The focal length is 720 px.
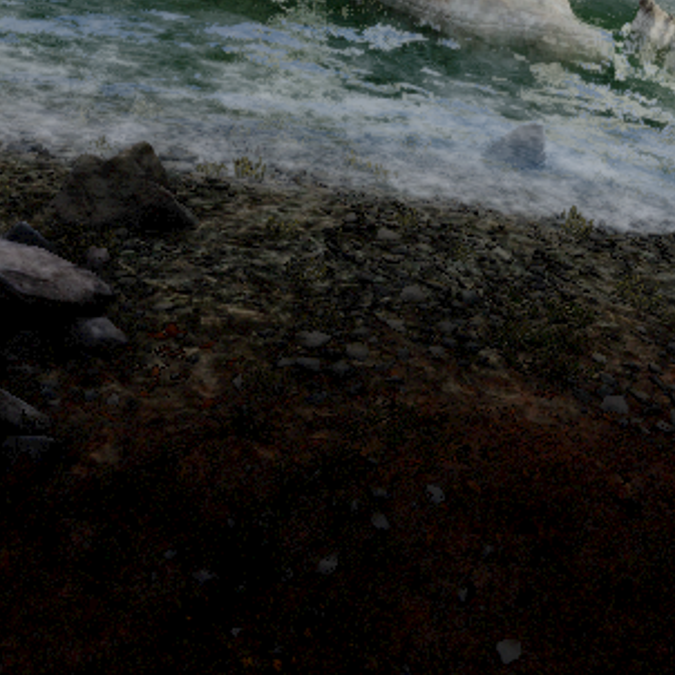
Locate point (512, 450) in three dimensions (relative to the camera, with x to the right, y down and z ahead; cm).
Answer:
(109, 67, 441)

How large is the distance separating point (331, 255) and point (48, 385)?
2.91 metres

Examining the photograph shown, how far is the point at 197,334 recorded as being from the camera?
531 cm

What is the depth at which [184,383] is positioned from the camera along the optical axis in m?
4.76

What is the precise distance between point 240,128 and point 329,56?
573 centimetres

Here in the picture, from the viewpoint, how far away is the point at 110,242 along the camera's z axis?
6.23m

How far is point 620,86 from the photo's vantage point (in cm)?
1738

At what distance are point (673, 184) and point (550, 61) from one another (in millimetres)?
6087

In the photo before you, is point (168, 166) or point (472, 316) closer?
point (472, 316)

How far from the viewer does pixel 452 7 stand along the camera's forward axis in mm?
15840

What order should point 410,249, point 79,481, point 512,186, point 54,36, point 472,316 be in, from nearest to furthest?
point 79,481
point 472,316
point 410,249
point 512,186
point 54,36

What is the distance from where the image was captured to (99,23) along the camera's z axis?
13.8 m

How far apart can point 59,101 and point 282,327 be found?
254 inches

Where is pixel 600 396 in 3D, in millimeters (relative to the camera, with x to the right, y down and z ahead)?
(1914, 422, 5077)

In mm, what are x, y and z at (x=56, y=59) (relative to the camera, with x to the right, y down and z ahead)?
(-4503, -4585, 11932)

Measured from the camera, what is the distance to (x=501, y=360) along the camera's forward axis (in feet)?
17.7

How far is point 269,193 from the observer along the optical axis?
26.9 feet

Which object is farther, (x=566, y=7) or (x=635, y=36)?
(x=635, y=36)

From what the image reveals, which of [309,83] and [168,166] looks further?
[309,83]

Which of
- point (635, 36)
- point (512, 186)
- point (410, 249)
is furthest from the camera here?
point (635, 36)

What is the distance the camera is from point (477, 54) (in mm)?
15821

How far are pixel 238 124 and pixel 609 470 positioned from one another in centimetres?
802

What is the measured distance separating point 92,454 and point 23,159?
516cm
